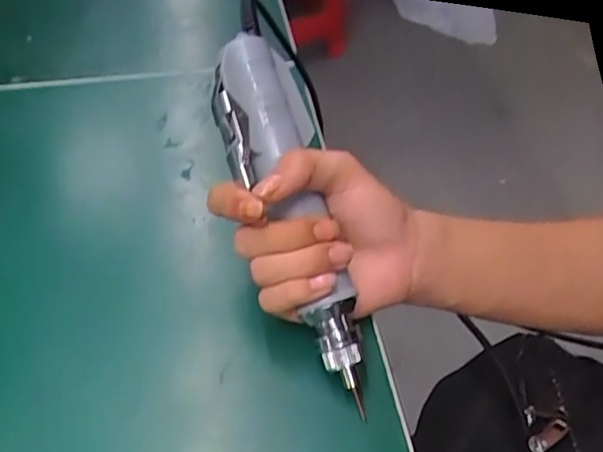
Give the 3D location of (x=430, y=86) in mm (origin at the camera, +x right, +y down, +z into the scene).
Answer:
(266, -287, 1212)

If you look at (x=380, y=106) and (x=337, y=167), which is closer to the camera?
(x=337, y=167)

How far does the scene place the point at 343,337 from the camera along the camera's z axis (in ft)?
0.989

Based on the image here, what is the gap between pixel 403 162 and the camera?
47.82 inches

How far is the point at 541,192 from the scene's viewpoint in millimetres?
1485

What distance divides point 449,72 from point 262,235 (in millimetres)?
1057

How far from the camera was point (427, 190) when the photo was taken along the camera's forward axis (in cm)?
129.0

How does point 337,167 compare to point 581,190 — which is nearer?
point 337,167

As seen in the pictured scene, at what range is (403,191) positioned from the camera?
123.7cm

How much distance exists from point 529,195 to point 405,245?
1.250 m

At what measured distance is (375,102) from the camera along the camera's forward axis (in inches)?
42.68

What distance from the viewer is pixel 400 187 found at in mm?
1228

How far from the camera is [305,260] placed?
294 millimetres

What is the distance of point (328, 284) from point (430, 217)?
8.8 centimetres

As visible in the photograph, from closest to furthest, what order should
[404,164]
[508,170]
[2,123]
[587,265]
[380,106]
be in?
[587,265] < [2,123] < [380,106] < [404,164] < [508,170]

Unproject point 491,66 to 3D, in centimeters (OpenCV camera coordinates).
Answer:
(43.4, -36.5, 135.2)

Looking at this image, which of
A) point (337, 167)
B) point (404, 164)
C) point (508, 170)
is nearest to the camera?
point (337, 167)

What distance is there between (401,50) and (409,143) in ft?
0.623

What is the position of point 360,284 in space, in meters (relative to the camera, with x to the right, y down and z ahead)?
(0.033, 0.032, 0.329)

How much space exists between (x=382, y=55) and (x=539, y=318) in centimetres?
78.4

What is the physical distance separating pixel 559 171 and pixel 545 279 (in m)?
1.232

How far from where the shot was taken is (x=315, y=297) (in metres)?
0.296

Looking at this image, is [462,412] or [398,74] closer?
[462,412]
